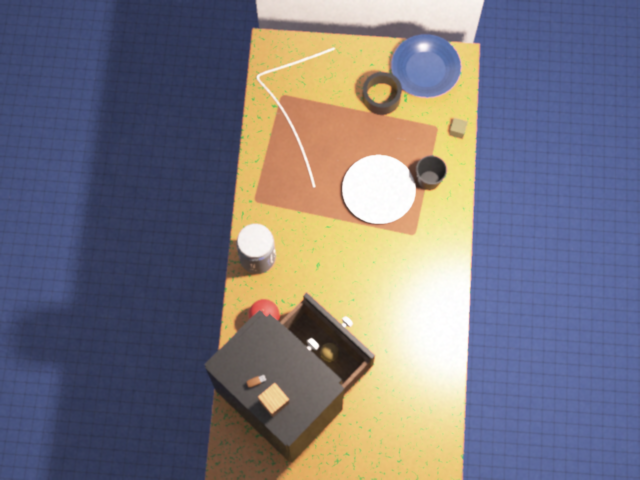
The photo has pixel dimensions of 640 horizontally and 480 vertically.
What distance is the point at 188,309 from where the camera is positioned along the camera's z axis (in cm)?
356.3

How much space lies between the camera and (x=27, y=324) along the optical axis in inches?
139.80

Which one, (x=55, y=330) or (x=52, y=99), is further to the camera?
(x=52, y=99)

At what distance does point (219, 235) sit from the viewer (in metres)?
3.63

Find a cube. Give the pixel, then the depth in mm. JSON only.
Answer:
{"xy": [273, 400], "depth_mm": 2510}

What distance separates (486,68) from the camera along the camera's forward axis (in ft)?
12.47

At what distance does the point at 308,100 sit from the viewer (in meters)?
3.06

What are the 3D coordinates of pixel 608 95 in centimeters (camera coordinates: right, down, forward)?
(89.9, -45.0, 377.2)

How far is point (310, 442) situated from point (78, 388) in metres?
0.99

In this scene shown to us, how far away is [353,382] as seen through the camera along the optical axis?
109.58 inches

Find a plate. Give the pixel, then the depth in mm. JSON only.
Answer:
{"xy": [426, 65], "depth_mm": 3083}

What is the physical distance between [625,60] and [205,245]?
1440mm

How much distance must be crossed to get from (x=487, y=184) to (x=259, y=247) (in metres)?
1.11

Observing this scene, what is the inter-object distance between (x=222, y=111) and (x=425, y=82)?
2.941 ft

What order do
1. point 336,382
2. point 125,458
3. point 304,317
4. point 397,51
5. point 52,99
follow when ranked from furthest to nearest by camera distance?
point 52,99, point 125,458, point 397,51, point 304,317, point 336,382

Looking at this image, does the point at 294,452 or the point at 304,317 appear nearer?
the point at 294,452

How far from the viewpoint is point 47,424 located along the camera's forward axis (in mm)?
3460

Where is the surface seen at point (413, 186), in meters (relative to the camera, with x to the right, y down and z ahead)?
(0.229, -0.131, 2.967)

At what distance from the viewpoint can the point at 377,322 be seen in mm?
2879
